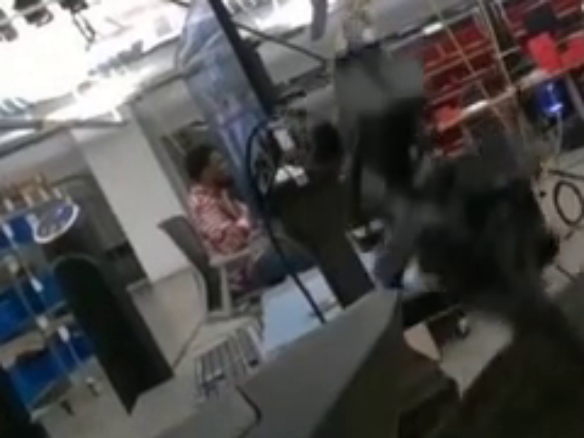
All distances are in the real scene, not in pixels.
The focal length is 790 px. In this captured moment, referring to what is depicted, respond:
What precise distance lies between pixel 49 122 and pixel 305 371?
5.34 meters

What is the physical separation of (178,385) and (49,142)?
3.72 meters

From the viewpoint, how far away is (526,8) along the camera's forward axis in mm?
5110

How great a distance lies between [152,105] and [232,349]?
142.26 inches

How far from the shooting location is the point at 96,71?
16.788 ft

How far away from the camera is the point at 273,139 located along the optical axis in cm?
81.9

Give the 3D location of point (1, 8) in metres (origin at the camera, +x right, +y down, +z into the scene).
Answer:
(-1.602, -1.203, 4.906)

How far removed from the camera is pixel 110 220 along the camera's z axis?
528.9cm

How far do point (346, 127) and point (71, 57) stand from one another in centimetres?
478.2

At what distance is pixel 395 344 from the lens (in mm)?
94

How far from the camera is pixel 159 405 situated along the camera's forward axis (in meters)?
1.73

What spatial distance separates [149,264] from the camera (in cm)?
534.3

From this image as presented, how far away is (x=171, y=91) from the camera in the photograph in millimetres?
5143

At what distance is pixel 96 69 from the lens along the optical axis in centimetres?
511.3

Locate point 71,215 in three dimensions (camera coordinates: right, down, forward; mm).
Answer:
(-562, -12, 2271)

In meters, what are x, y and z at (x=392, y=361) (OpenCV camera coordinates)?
(0.012, 0.017, 0.093)
